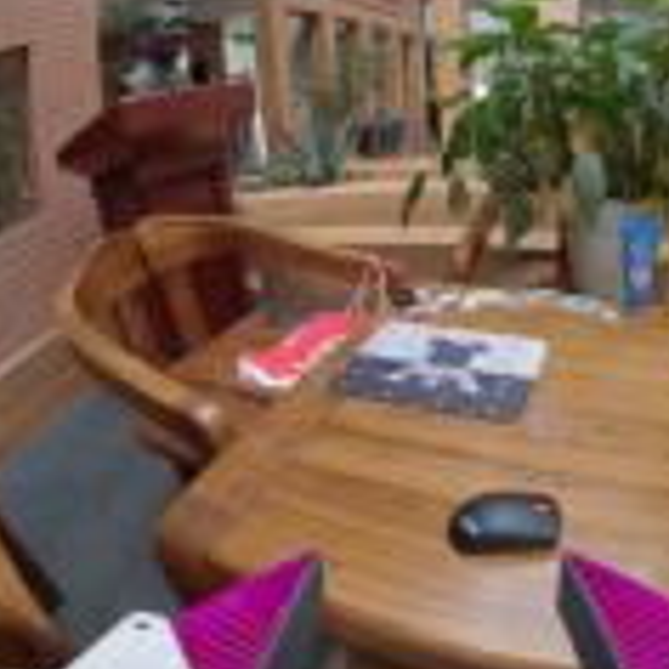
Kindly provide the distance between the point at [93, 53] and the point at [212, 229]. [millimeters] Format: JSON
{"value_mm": 1366}

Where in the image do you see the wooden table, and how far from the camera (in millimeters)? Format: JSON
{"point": [654, 456], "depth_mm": 415}

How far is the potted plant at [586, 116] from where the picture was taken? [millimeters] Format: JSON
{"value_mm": 954}

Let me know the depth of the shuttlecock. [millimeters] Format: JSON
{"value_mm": null}

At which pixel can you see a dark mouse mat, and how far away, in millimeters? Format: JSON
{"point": [439, 382], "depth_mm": 606}

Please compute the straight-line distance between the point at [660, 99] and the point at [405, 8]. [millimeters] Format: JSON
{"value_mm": 7538}

